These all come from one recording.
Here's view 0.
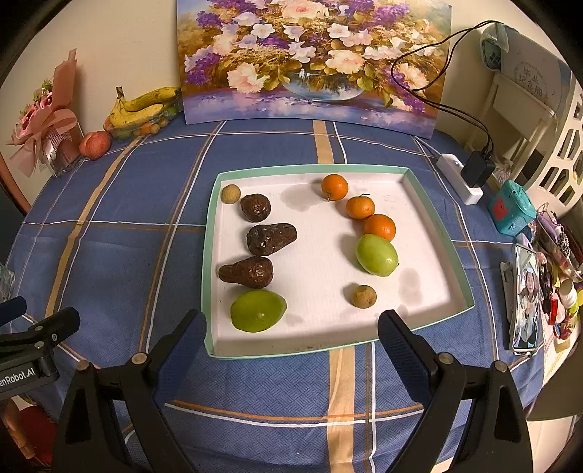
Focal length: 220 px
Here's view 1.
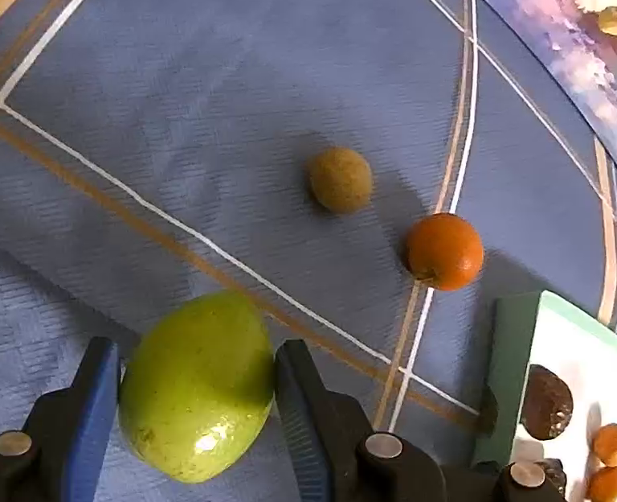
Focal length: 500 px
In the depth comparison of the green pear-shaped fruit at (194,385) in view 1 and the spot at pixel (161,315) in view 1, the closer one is the green pear-shaped fruit at (194,385) in view 1.
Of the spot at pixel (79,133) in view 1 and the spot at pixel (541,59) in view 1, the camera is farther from the spot at pixel (541,59) in view 1.
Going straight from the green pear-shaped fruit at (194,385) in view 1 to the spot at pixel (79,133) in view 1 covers ten centimetres.
